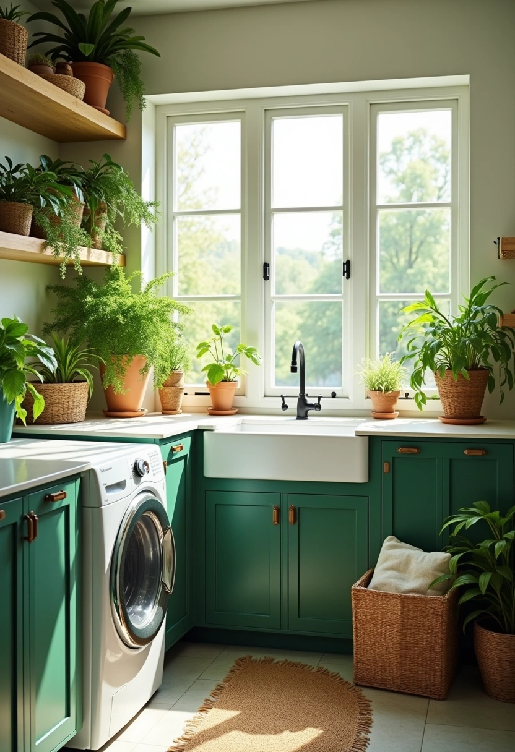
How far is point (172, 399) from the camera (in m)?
3.639
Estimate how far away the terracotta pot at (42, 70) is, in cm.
312.9
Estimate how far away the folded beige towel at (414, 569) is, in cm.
283.6
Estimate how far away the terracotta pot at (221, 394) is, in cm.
367.8
